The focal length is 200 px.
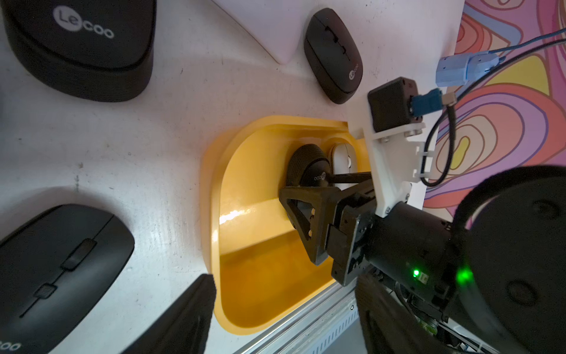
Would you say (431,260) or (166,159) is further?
(166,159)

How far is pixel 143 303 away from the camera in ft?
0.537

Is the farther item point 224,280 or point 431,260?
point 224,280

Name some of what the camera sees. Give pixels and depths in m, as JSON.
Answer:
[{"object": "tray", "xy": [244, 171], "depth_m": 0.197}, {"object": "held mouse", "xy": [307, 167], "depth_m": 0.214}]

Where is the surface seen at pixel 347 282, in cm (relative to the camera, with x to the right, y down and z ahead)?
(5.2, 8.3, 16.1)

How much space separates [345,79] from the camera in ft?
0.734

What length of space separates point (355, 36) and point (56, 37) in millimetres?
288

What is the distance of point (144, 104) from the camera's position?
139mm

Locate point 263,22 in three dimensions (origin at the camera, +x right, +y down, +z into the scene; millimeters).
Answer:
(-17, -122, 170)

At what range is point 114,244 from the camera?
129 mm

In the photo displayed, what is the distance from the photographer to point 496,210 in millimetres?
80

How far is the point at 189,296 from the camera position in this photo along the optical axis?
79 mm

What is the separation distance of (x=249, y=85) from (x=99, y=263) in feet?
0.543

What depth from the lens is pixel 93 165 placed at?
0.129 meters

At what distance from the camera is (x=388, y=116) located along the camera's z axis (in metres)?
0.151

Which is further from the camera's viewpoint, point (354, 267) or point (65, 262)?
point (354, 267)

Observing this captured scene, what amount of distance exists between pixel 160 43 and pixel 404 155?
0.641 feet

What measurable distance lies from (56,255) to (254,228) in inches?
5.70
